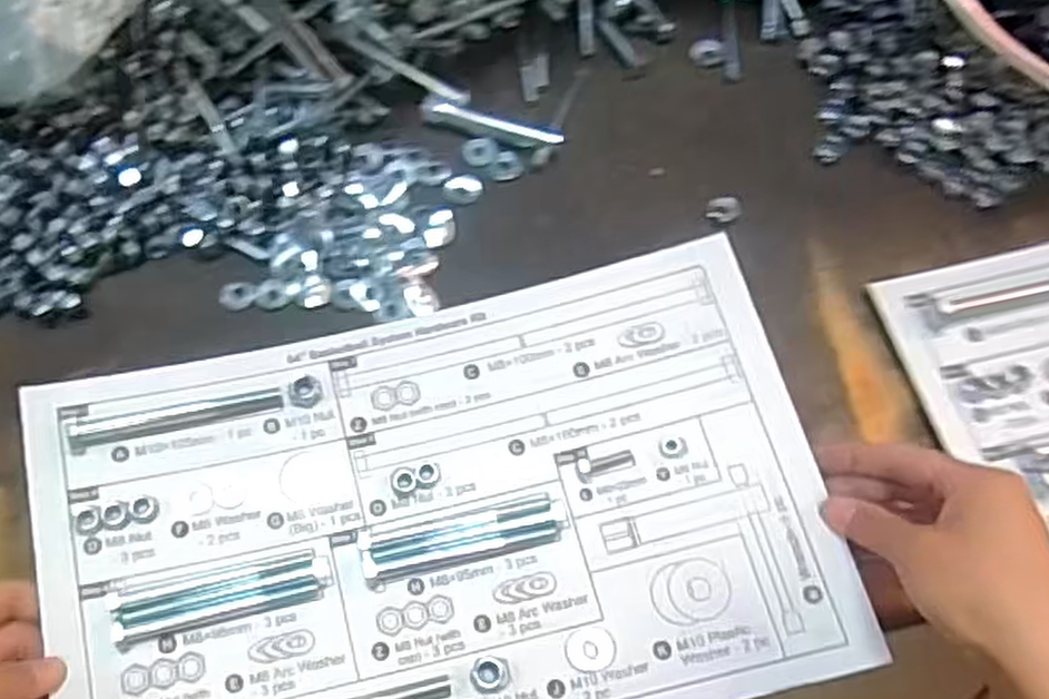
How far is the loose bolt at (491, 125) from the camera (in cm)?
54.1
